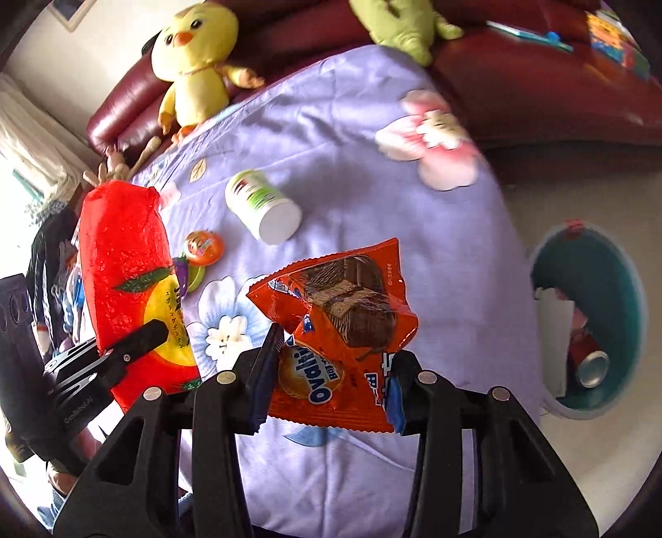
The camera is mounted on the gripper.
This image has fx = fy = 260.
Prompt: If I'm looking through this camera, how far away is the surface at column 505, row 243 in inches?
Response: 6.6 inches

Prompt: Could you estimate how far the surface at column 514, row 113 is from the camera in inches?
Response: 13.3 inches

Prompt: Distance from camera: which is greater, the surface at column 513, row 195 or the surface at column 495, row 361?
Response: The surface at column 513, row 195

Prompt: Distance of the surface at column 296, row 352 from the lens in inches?
Response: 3.7 inches

Prompt: Measure how far the surface at column 514, row 113 and the surface at column 216, row 126 are from each other. Measure in inches.
Response: 25.6 inches

Prompt: Distance of the surface at column 216, row 126 from camera < 9 inches?
Response: Nope

Prompt: The surface at column 218, row 150 is how far from the camera in inches?
Response: 15.5 inches

Prompt: How long would a straight line from the surface at column 495, row 361 to the surface at column 218, row 150 be in inches?
Response: 19.3 inches

